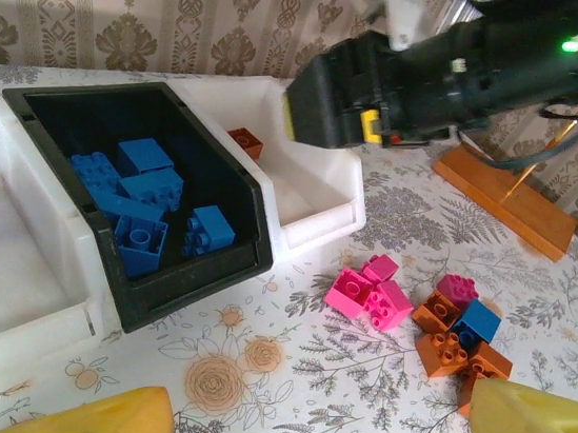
Question: how far ahead along the gripper direction is the white container @ (41,292)
Answer: 6.5 in more.

Question: You're trying to reach the white container @ (41,292). Move left or right?
Answer: Left, as far as I can tell.

Question: what's the side-to-side gap from the fingers to the blue brick @ (142,155)
Answer: Something like 5.8 in left.

Question: What's the forward offset of the blue brick @ (142,155) from the fingertips along the tool axis?
Answer: Roughly 10.9 in.

